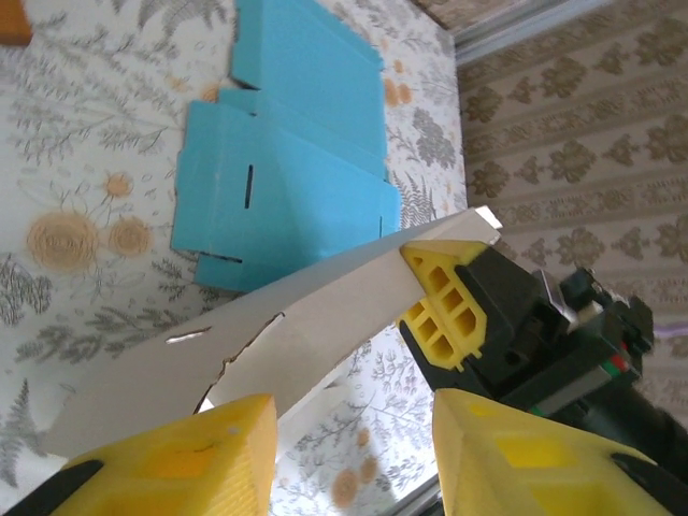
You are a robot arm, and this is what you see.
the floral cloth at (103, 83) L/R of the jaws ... left
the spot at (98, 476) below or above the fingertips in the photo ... below
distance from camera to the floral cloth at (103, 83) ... 11.8 inches
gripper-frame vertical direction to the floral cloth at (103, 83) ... up
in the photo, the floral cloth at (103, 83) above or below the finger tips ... above
